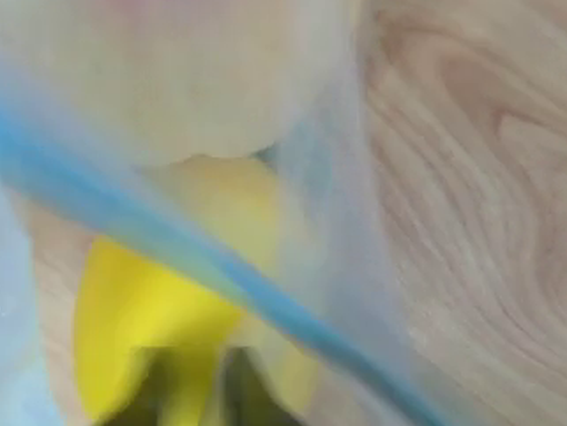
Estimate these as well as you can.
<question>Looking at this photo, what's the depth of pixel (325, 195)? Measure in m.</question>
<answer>approximately 0.206m</answer>
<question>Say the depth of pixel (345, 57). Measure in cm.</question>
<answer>approximately 20.0cm</answer>
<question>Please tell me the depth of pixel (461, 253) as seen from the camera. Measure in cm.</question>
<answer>approximately 20.7cm</answer>
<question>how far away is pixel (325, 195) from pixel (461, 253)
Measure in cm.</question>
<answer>approximately 4.3cm</answer>
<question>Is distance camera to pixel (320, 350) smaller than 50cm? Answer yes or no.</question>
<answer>yes</answer>
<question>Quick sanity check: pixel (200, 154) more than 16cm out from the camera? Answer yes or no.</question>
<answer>yes</answer>
